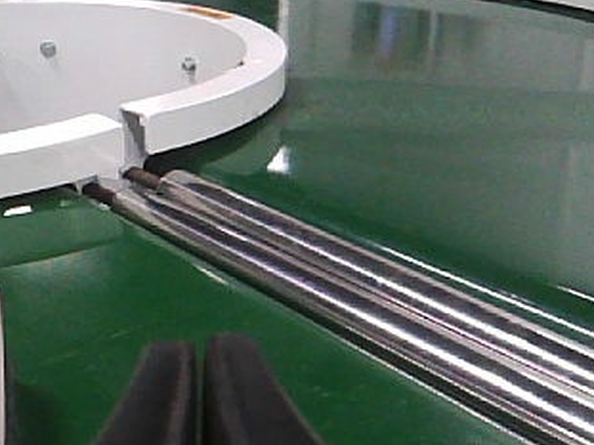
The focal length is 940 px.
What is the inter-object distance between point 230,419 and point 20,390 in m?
0.363

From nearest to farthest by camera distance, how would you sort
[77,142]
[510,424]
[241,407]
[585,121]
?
1. [241,407]
2. [510,424]
3. [77,142]
4. [585,121]

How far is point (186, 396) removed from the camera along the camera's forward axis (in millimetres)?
101

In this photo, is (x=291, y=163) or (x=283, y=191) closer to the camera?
(x=283, y=191)

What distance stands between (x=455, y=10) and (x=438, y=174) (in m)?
0.641

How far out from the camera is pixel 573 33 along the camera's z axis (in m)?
1.156

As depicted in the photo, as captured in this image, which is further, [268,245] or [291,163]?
[291,163]

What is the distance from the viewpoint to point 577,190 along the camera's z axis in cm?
68.9

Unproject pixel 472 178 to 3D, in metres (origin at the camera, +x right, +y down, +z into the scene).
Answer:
(0.126, -0.032, 0.704)

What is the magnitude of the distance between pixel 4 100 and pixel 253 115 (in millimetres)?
478

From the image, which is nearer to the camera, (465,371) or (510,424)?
(510,424)

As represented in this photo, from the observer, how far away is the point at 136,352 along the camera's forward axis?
1.530 ft

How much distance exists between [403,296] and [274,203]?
155mm

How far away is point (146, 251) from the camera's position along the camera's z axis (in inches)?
22.60

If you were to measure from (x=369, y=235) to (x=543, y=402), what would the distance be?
0.624ft

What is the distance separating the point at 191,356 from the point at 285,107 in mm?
739

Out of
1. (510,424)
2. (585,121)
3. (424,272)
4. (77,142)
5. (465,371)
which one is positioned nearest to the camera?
(510,424)

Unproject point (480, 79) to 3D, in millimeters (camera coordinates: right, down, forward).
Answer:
(180, -143, 960)

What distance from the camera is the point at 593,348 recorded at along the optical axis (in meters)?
0.492

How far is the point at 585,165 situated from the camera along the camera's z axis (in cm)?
73.9

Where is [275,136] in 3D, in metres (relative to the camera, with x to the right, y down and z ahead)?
(-0.017, -0.071, 0.786)

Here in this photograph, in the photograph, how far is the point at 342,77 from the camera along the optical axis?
0.961 meters

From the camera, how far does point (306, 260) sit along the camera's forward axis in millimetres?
571
